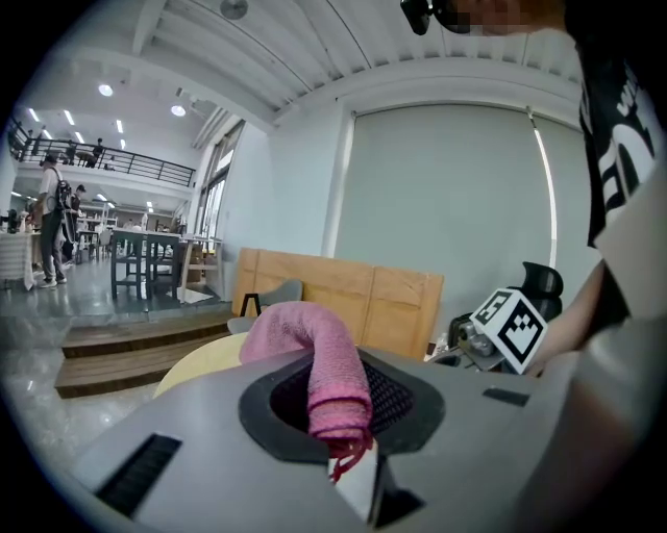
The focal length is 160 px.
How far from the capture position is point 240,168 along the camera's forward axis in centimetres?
209.5

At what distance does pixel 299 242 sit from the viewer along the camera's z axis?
4.441 feet

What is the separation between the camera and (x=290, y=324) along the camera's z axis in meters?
0.11

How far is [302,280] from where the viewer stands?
4.096 ft

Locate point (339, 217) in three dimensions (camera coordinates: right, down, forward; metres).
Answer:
(0.036, -0.439, 1.346)

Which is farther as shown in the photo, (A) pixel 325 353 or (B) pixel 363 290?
(B) pixel 363 290

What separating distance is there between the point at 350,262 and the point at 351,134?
1341mm

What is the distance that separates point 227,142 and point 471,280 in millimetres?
6394

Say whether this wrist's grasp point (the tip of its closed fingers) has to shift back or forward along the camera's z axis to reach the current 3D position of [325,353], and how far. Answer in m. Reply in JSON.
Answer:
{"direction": "back", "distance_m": 0.029}

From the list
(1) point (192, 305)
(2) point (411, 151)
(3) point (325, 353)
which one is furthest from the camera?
(1) point (192, 305)

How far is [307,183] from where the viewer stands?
4.391ft

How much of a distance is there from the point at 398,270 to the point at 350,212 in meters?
0.67

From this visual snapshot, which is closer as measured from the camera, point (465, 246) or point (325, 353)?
point (325, 353)

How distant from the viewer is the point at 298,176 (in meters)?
1.40

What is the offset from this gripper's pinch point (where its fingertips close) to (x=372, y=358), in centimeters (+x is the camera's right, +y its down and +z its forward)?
(1.4, 0.1, -2.6)

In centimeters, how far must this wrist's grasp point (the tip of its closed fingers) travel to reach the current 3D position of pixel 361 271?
92.7

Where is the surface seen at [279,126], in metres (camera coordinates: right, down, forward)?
(-0.758, -1.928, 1.655)

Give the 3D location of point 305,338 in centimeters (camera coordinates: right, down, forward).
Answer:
(-2.2, 5.4, 10.9)

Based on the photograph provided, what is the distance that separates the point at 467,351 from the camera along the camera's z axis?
0.16m

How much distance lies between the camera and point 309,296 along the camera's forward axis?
1.21m

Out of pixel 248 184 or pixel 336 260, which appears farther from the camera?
pixel 248 184

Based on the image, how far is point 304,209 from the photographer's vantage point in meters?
1.34

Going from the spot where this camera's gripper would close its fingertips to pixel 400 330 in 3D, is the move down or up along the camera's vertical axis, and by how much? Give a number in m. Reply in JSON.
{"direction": "down", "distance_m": 0.338}

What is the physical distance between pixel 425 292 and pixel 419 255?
1.034 ft

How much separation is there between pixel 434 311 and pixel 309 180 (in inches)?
56.53

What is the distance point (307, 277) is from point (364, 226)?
61.4 cm

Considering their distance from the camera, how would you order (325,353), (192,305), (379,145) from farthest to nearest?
(192,305), (379,145), (325,353)
